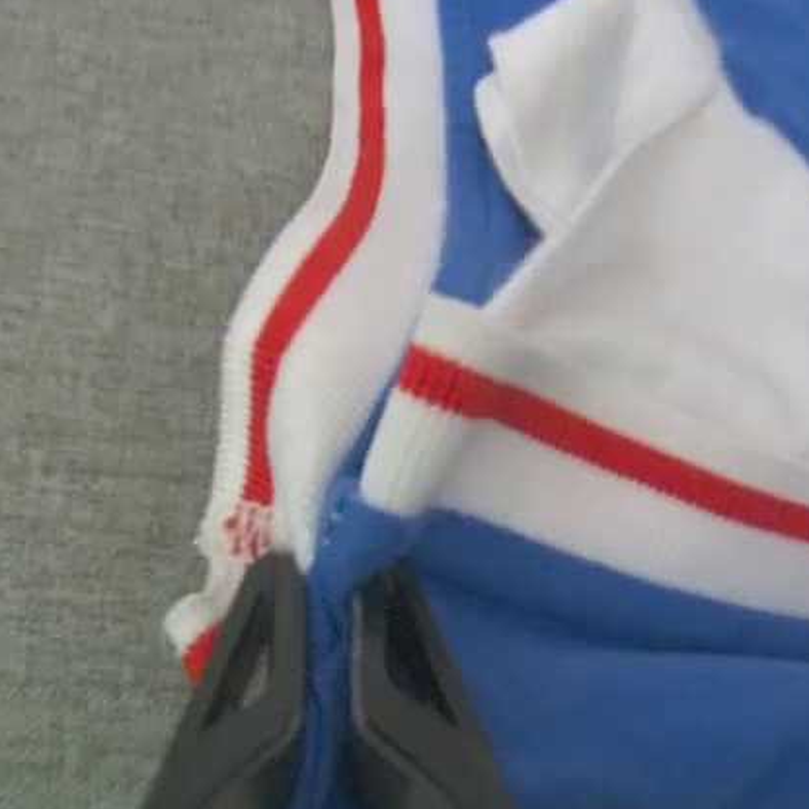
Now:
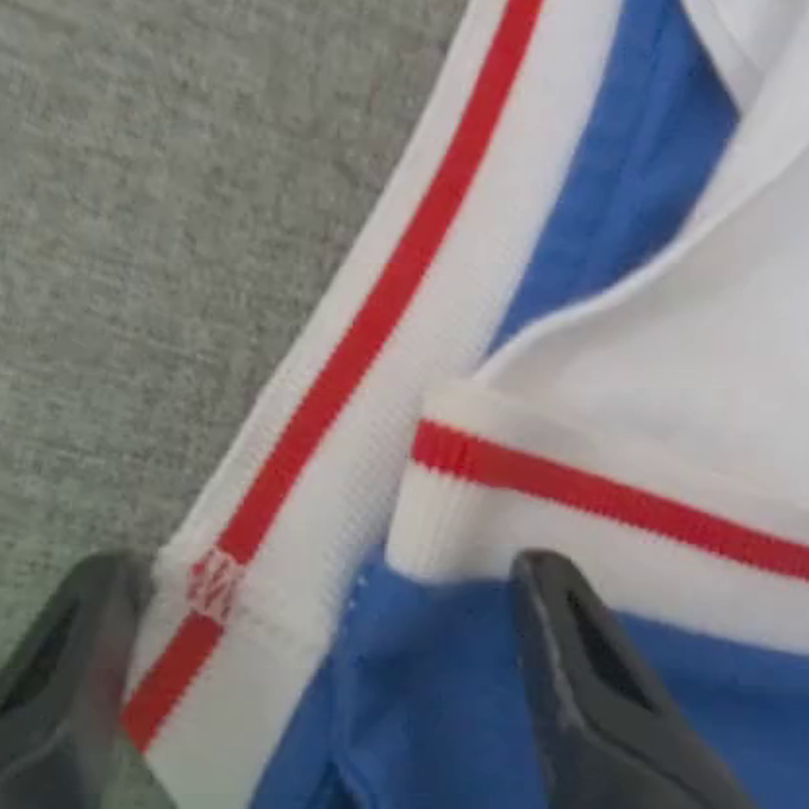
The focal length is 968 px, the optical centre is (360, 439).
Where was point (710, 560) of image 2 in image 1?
moved
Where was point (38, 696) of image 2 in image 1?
on the gripper
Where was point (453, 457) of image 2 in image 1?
moved
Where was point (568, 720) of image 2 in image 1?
on the gripper
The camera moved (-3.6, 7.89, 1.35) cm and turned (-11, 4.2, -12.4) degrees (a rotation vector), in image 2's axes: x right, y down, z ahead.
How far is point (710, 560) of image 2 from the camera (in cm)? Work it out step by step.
Same point in image 1: it moved, so can't triangulate
Estimated depth ≈ 11.1 cm
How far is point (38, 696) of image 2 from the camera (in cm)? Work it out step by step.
Same point in image 1: it moves with the camera, so can't triangulate
Estimated depth ≈ 8.1 cm
